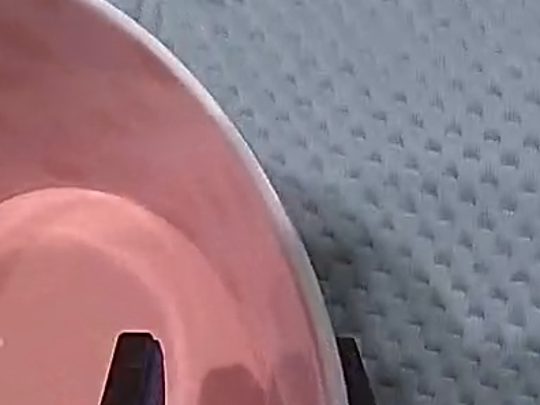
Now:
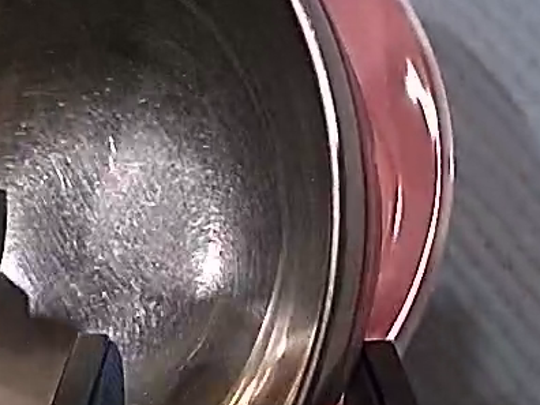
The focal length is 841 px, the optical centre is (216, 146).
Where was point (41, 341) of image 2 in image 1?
out of view
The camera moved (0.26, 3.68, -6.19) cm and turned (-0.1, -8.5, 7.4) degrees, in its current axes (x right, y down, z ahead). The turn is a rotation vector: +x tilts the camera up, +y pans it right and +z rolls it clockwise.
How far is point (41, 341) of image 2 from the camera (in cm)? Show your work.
In image 1: out of view, so can't triangulate
Estimated depth ≈ 16.2 cm
